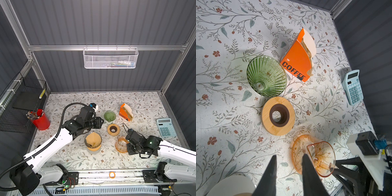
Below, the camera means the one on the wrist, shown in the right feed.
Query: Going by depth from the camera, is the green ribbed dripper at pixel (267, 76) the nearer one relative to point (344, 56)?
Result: Yes.
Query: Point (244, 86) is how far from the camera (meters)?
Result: 0.296
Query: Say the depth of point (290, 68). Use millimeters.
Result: 370
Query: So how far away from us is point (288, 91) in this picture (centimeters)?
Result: 36.7
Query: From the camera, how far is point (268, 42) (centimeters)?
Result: 37.2
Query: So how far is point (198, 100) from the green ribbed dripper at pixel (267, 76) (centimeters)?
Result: 16.4
